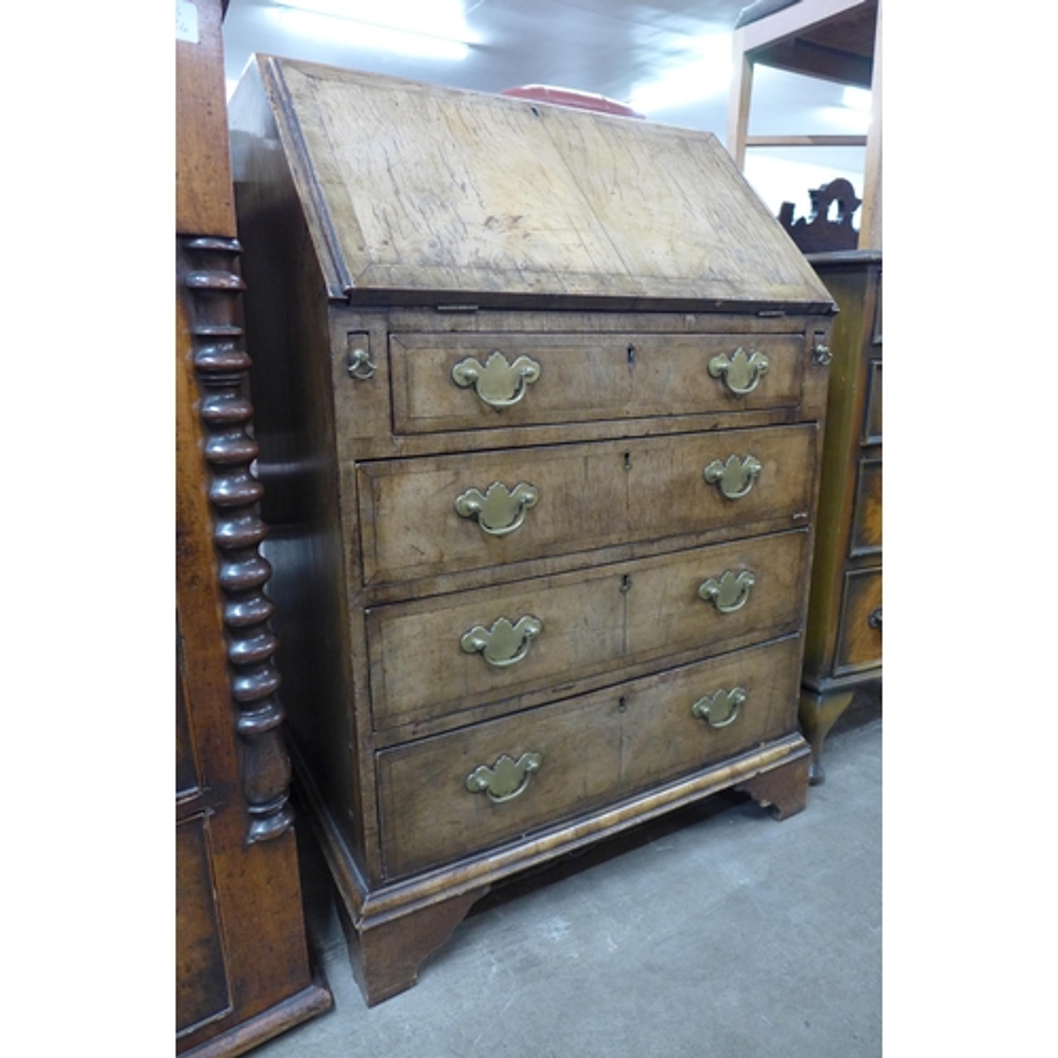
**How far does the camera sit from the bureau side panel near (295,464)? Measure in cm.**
119.5

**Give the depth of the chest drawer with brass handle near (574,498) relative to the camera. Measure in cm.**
118.6

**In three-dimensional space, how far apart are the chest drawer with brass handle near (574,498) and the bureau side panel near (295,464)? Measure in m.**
0.353

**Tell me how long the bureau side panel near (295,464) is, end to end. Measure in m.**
0.977

